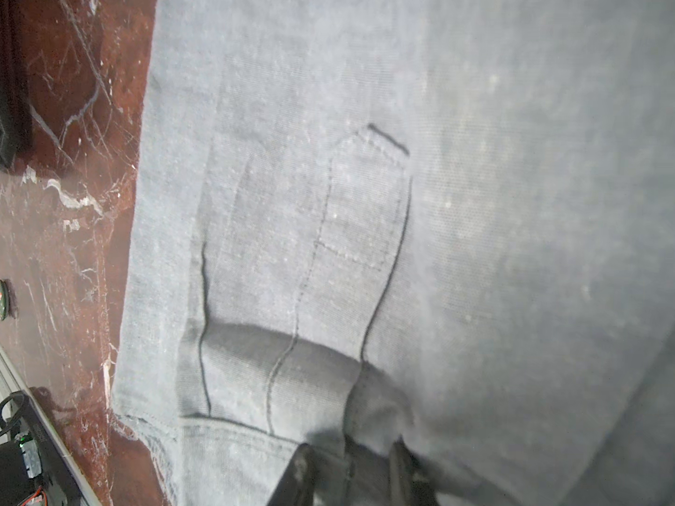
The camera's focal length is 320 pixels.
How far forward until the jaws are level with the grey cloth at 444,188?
0.5 in
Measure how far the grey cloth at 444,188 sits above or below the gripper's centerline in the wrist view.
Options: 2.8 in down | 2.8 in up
2.8 in up
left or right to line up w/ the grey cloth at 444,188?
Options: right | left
right
